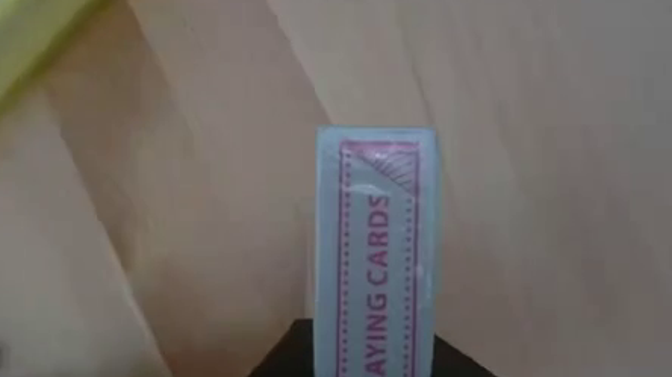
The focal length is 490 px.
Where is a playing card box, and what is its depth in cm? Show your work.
Pixel: (374, 312)
Edges: (313, 324), (433, 326)
Size in pixels = √((433 - 313)² + (326 - 324)²) = 120 px
True size ≈ 1.8 cm
Distance = focal length × true size / size in pixels = 490 × 1.8 / 120 = 7.3 cm
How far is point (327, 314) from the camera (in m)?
0.074
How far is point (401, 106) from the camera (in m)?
0.162
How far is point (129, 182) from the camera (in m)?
0.175
